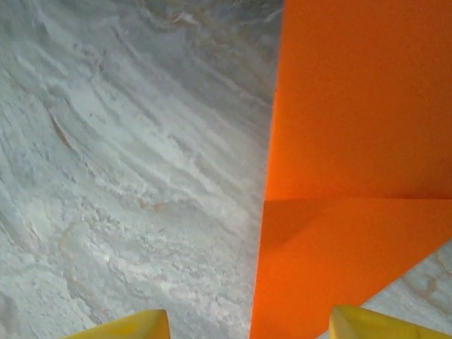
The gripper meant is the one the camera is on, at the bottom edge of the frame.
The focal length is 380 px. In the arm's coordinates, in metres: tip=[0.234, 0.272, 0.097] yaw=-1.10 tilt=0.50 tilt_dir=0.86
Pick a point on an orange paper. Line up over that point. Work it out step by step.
Orange paper: pixel (403, 39)
Where the gripper would land: (283, 265)
Offset right in the image ≈ 0.052 m
Offset up in the image ≈ 0.093 m
Image right, in the arm's axes = (cos(yaw), sin(yaw)) = (cos(-1.10), sin(-1.10)) = (0.454, -0.891)
Image up, in the arm's axes = (-sin(yaw), cos(yaw)) = (0.891, 0.454)
Move = offset right × image right + offset up × image up = 0.052 × (0.454, -0.891) + 0.093 × (0.891, 0.454) = (0.106, -0.004) m
Goal = tip + move = (0.234, 0.272) + (0.106, -0.004) = (0.340, 0.268) m
Length of the move = √(0.106² + (-0.004)²) = 0.106 m
Lined up already (within 0.02 m)? 0.106 ≥ 0.02, so no
